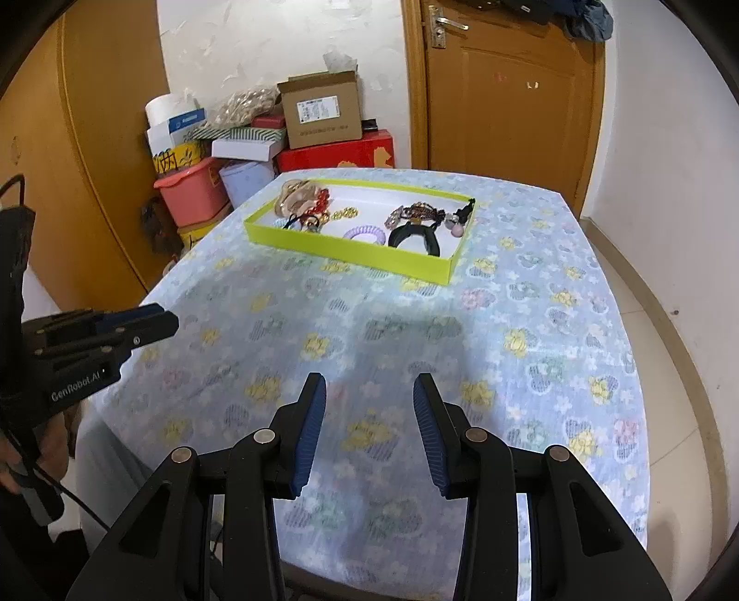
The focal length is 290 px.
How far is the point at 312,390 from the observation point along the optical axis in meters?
0.102

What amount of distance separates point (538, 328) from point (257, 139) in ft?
2.948

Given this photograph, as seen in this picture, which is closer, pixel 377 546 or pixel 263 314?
pixel 377 546

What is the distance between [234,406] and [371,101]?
3.499 feet

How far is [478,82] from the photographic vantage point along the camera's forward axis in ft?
2.398

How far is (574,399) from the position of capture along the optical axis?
17.2 cm

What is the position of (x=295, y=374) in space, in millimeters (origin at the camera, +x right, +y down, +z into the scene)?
(-58, 51, 218)

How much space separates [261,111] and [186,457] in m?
0.949

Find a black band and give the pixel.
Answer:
[413, 237]

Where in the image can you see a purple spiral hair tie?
(364, 234)

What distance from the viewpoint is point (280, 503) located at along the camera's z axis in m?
0.146

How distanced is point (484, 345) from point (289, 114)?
905 mm

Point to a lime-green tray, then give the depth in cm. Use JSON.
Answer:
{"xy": [350, 252], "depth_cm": 29.6}

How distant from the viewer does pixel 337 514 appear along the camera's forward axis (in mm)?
142

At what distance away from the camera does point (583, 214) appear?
1.118m

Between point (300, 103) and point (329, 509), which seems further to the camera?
point (300, 103)

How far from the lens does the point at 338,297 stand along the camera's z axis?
27.4 centimetres

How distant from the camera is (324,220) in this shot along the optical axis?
0.372 metres

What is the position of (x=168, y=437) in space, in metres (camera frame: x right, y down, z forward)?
(-0.167, 0.106, 0.176)

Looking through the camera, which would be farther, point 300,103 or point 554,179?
point 554,179
